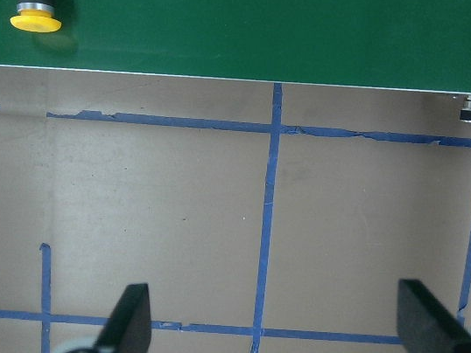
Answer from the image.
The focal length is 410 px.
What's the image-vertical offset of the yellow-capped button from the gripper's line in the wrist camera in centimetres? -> Up: 14.0 centimetres
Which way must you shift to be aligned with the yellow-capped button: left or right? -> Left
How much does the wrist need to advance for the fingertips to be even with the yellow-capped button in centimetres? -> 19.6 centimetres
